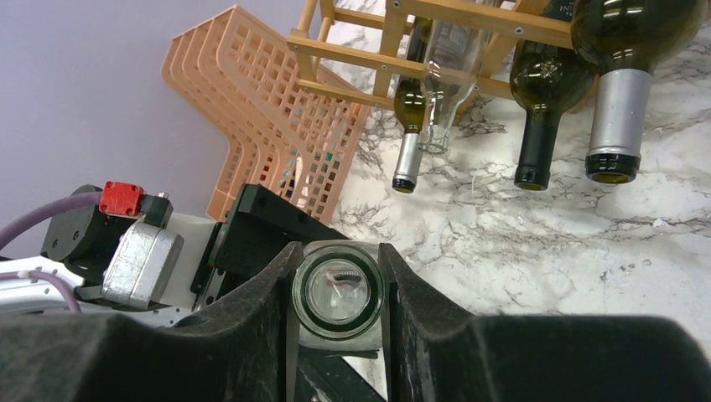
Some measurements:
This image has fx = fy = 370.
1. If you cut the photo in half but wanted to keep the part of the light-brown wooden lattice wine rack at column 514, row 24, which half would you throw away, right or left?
Left.
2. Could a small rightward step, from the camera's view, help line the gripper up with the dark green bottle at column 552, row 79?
Yes.
